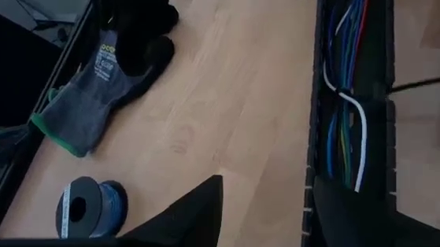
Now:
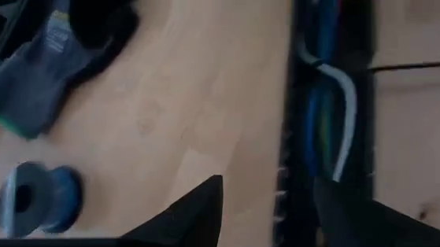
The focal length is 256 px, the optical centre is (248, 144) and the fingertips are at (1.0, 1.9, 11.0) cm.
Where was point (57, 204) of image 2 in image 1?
[105, 215]
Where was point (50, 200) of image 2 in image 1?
[100, 212]
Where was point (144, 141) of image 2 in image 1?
[179, 160]
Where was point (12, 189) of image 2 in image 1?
[67, 200]
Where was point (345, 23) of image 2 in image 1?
[364, 57]
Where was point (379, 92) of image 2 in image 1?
[397, 121]
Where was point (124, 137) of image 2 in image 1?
[161, 156]
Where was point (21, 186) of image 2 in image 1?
[76, 197]
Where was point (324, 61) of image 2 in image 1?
[345, 90]
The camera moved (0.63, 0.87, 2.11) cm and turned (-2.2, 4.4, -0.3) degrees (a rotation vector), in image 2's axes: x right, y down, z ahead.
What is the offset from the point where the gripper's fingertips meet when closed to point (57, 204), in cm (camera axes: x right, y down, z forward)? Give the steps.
Same point in image 1: (105, 215)
Lens distortion: small
Corrected for the turn = (105, 215) rotated by (2.2, -4.4, 0.3) degrees = (79, 207)
Shift in x = 79 - 57 = 22 px
Pixels from centre = 79 - 248 = -169 px
Depth = (focal length * move right - pixels from centre * move ahead) / shift = (256 * 0.63 - (-169) * 2.11) / 22 = (161.28 - (-356.59)) / 22 = 517.87 / 22 = 23.5 cm
Right of the camera: about -17.8 cm
Down from the camera: about 5.6 cm
Offset = (right, down, depth) - fingertips = (-17.8, 5.6, 23.5) - (1.0, 1.9, 11.0) = (-18.8, 3.7, 12.5) cm
Would the fingertips close on that exact spot? no
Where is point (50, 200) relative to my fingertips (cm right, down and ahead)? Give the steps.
Same point in image 1: (100, 212)
Lens distortion: small
Corrected for the turn = (100, 212) rotated by (2.2, -4.4, 0.3) degrees = (74, 204)
Shift in x = 74 - 50 = 24 px
Pixels from centre = 74 - 248 = -174 px
Depth = (focal length * move right - pixels from centre * move ahead) / shift = (256 * 0.63 - (-174) * 2.11) / 24 = (161.28 - (-367.14)) / 24 = 528.42 / 24 = 22.0 cm
Right of the camera: about -17.3 cm
Down from the camera: about 5.0 cm
Offset = (right, down, depth) - fingertips = (-17.3, 5.0, 22.0) - (1.0, 1.9, 11.0) = (-18.3, 3.1, 11.0) cm
Would the fingertips close on that exact spot? no
